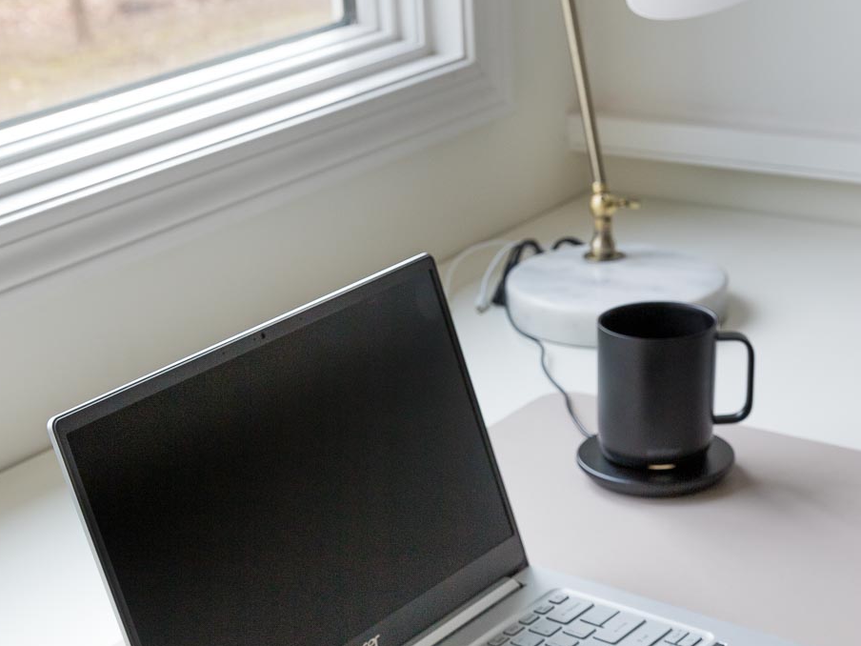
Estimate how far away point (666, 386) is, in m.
1.086
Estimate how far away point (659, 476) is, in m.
1.101
